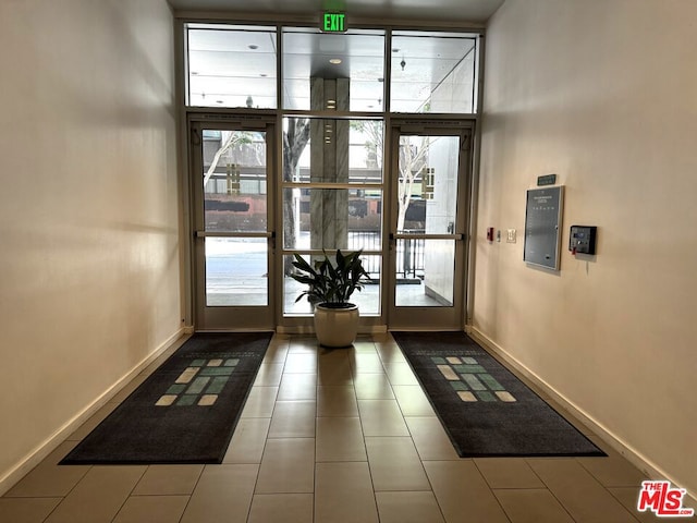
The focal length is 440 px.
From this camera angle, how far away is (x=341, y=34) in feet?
15.2

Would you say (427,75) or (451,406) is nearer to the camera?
(451,406)

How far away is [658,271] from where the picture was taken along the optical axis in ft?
7.22

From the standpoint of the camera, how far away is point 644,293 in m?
2.30

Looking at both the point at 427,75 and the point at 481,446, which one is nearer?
the point at 481,446

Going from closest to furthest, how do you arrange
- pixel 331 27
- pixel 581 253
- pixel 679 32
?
pixel 679 32 → pixel 581 253 → pixel 331 27

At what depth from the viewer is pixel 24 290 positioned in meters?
2.18

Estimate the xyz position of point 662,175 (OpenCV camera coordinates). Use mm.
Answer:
(1560, -424, 2178)

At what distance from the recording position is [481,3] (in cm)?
425

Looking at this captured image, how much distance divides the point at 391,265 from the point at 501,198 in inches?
54.8

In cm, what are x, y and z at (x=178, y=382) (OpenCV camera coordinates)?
(-132, 94, 340)

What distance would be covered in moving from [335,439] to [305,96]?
3.55 metres

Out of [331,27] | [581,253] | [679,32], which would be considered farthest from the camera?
[331,27]

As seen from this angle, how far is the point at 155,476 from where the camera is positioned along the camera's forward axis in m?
2.20

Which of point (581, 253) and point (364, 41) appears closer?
point (581, 253)

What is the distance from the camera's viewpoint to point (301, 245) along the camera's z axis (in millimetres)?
4879

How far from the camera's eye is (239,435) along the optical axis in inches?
103

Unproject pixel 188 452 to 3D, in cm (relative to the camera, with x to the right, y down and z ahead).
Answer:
(-88, 105, 241)

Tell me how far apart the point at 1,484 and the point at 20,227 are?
3.95 feet

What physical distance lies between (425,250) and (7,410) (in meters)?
3.96

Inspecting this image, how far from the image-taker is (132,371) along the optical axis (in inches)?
135

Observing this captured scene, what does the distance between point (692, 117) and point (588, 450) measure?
1.81 m

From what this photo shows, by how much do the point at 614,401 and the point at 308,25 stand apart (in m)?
4.30
